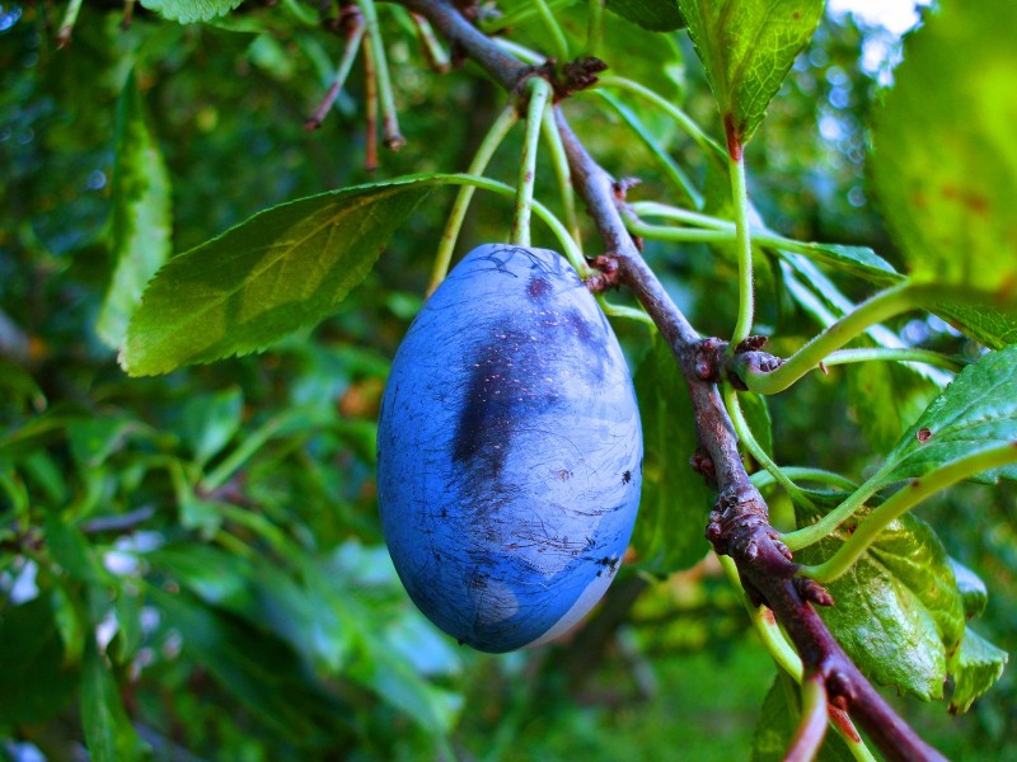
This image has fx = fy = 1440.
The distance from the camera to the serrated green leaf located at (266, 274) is 16.9 cm.
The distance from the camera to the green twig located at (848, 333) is 13.2 cm.
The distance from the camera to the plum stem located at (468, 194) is 16.9 cm.
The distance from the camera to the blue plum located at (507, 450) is 14.8 cm.
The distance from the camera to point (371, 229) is 17.0 cm.
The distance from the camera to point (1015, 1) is 11.3 cm.
